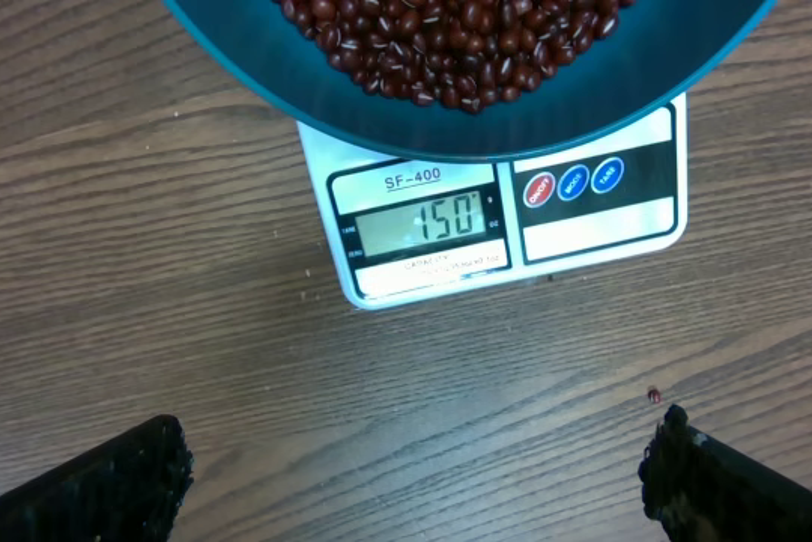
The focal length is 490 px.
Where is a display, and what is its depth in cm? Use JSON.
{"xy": [444, 219], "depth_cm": 20.5}
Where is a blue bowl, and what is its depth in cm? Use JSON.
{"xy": [674, 38], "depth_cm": 13.3}
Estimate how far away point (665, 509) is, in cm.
9.4
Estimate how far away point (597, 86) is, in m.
0.144
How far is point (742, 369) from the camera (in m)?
0.244
